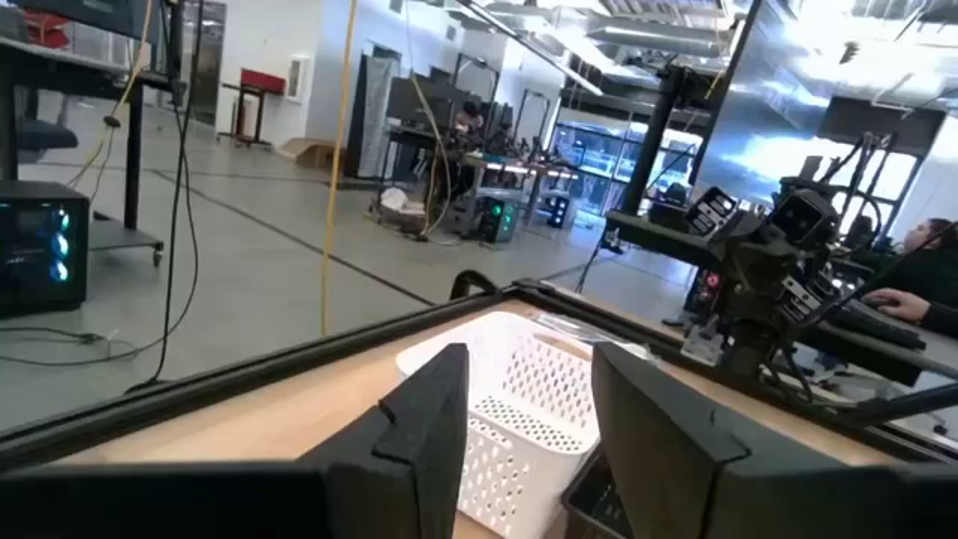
Point the gripper at the white basket seen at [533, 472]: going by the camera picture, up or down?
Down
Is the black basket seen at [590, 496] at a distance of less than 20 centimeters from the tips of the gripper fingers?
No
Where does the white basket seen at [533, 472] sit laterally compared with the fingertips, in centimeters?
Right: 1.9 centimeters
How far is the white basket seen at [533, 472] beyond where the jaws currently end, along the gripper axis, in centimeters?
About 13.0 centimeters
